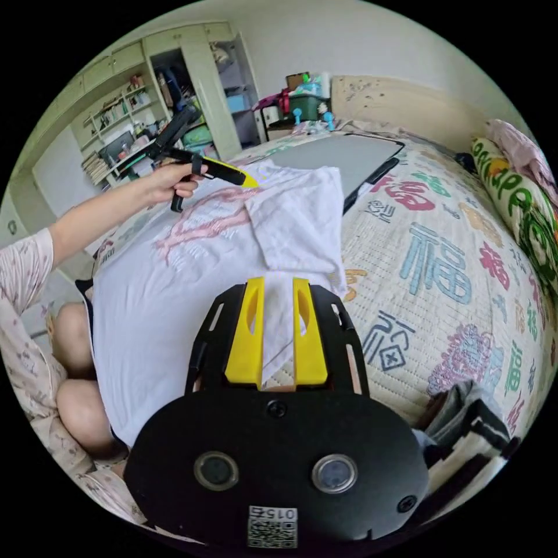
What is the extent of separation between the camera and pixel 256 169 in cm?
58.1

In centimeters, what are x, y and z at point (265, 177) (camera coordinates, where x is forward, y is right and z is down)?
(50.6, -5.5, -37.6)

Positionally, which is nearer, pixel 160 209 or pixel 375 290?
pixel 375 290

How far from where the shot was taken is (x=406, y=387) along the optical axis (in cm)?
15.6

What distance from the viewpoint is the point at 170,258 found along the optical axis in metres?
0.352

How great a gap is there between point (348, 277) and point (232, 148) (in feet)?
11.399

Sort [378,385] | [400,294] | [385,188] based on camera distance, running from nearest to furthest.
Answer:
[378,385] → [400,294] → [385,188]

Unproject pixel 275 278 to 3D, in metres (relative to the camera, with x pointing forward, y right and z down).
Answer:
(0.273, -0.009, -0.011)

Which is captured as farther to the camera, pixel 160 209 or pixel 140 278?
pixel 160 209

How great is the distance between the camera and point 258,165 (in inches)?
23.42

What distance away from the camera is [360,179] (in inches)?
16.66

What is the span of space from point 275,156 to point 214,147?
8.725 feet

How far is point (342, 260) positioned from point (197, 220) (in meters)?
0.403

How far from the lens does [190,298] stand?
278mm

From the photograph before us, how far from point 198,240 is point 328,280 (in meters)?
0.312

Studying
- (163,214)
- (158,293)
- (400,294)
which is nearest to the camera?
(400,294)

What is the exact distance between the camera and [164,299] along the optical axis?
28.8 cm

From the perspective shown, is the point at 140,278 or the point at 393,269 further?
the point at 140,278

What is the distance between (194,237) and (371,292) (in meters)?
0.412

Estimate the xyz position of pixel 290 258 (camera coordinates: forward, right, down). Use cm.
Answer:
(28.7, 1.6, -4.6)

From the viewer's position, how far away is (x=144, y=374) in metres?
0.214

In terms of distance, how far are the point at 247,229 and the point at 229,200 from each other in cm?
18.7

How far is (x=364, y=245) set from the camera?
0.945ft
